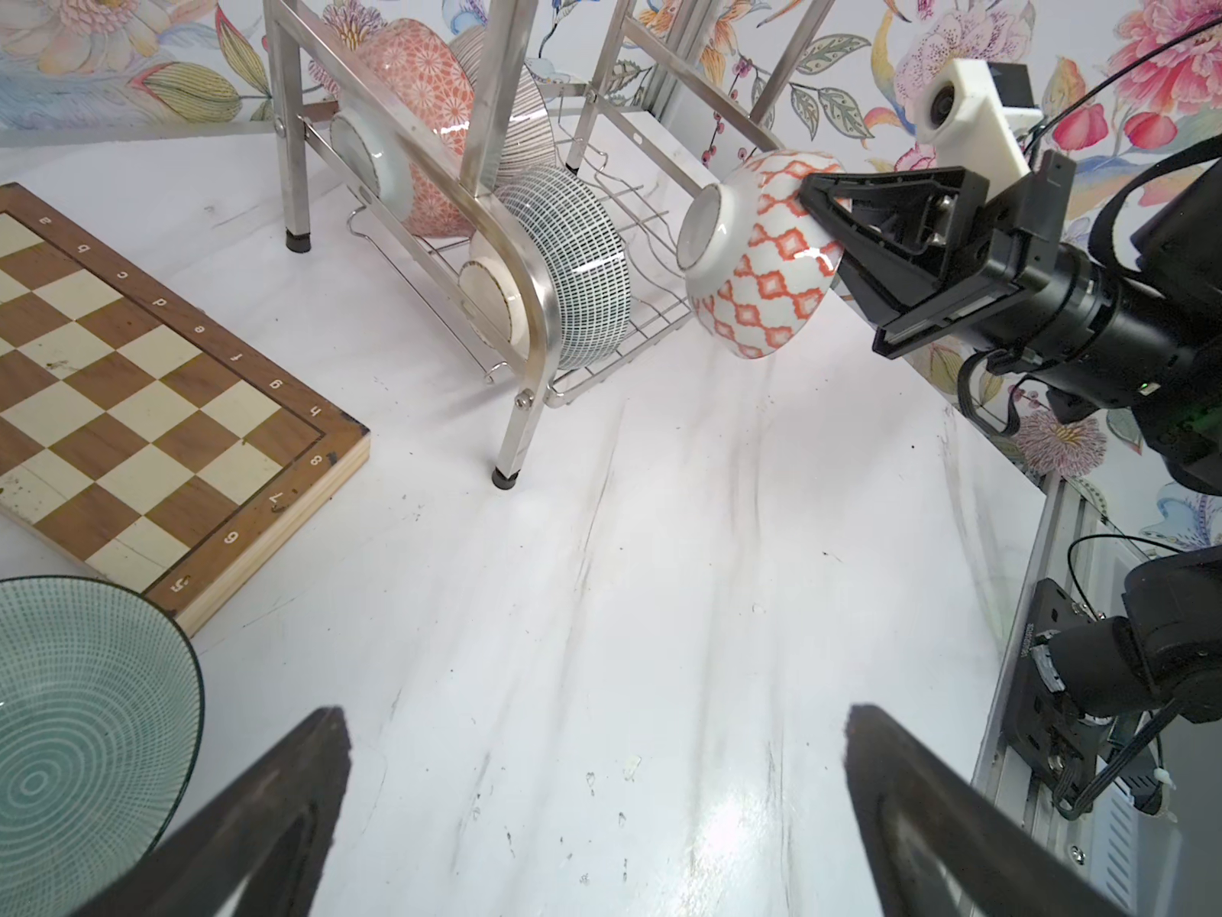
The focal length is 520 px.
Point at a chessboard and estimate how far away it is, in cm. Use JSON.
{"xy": [79, 396], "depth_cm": 24.4}
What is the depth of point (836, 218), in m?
0.26
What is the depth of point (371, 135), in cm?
28.8
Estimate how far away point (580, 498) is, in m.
0.36
